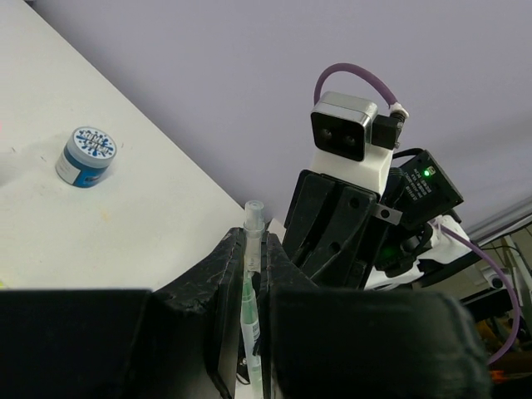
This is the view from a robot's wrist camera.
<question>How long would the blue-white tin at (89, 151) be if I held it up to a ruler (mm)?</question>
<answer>around 90mm</answer>
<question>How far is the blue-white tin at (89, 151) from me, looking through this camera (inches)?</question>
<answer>I'd estimate 18.1in.</answer>
